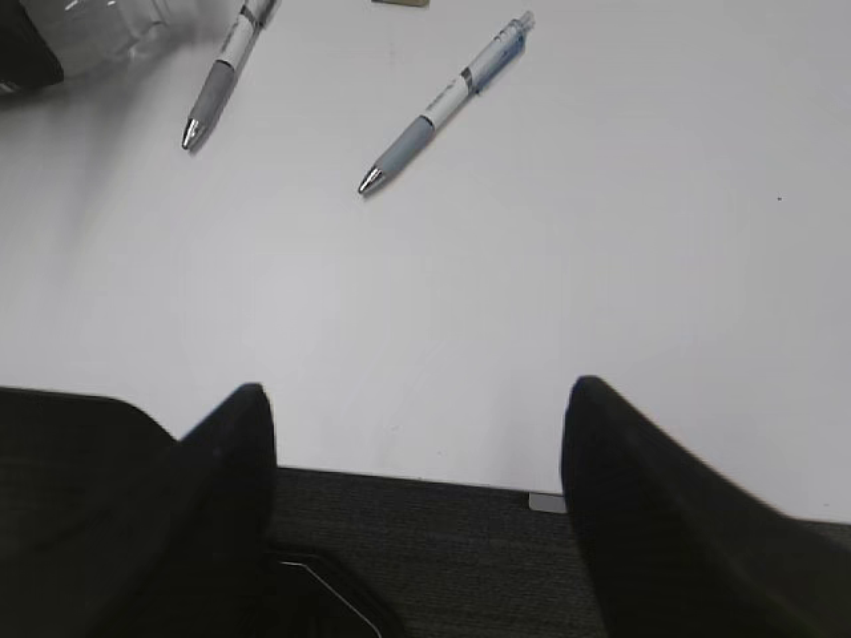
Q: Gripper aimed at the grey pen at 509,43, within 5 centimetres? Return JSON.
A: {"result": false}
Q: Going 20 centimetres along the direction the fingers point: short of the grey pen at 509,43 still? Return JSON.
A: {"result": true}
